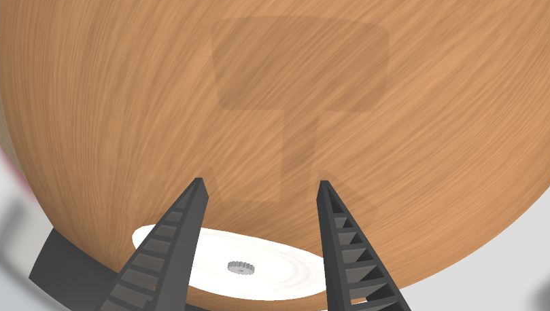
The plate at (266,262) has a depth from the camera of 8.5 in.
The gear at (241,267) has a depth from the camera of 8.5 in.
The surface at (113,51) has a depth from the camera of 3.2 in.
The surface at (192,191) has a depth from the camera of 4.0 in.
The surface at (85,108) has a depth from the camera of 4.1 in.
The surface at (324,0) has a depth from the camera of 2.6 in.
